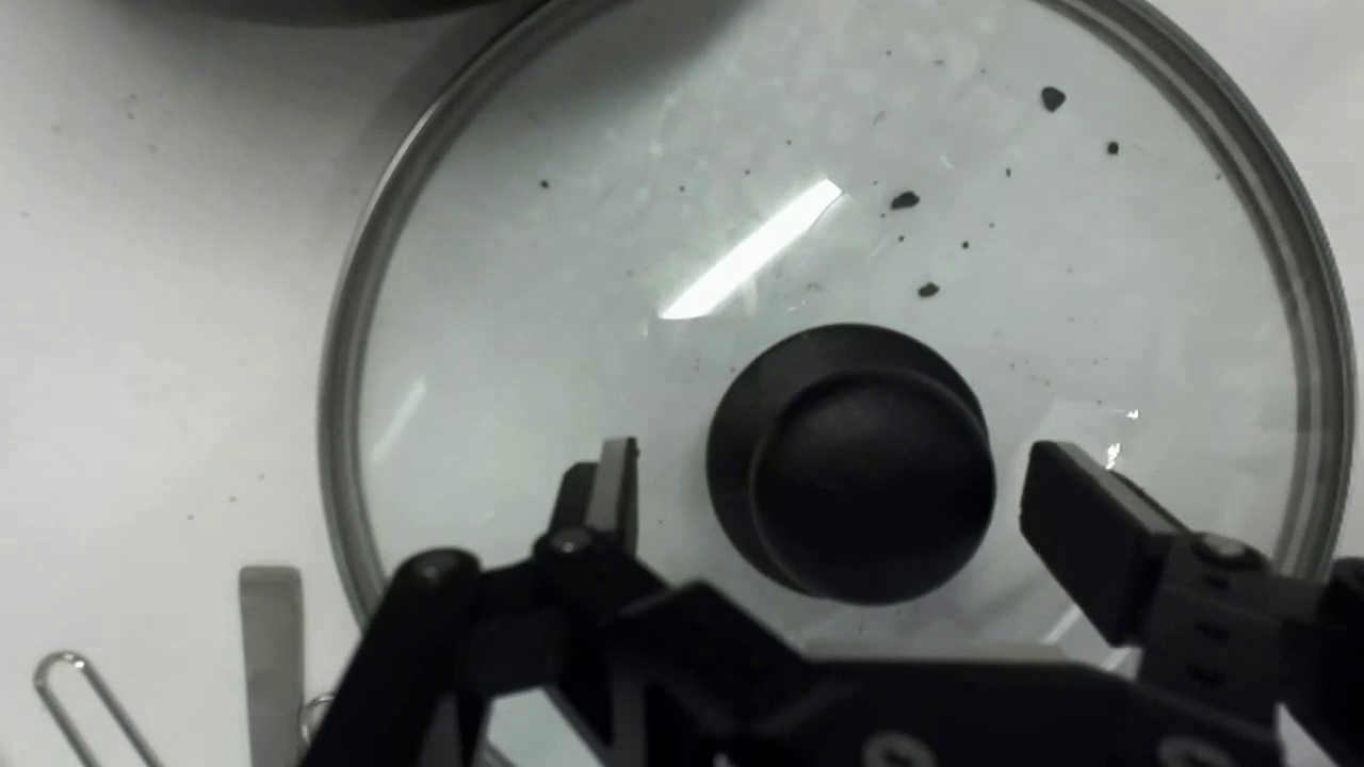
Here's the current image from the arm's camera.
Which way in the image, up or down, should the robot move the lid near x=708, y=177 to put it at the dark knob?
a. up
b. down
Answer: b.
Is the dark knob too big across to fit between gripper fingers set to 10 cm?
a. No
b. Yes
Answer: a.
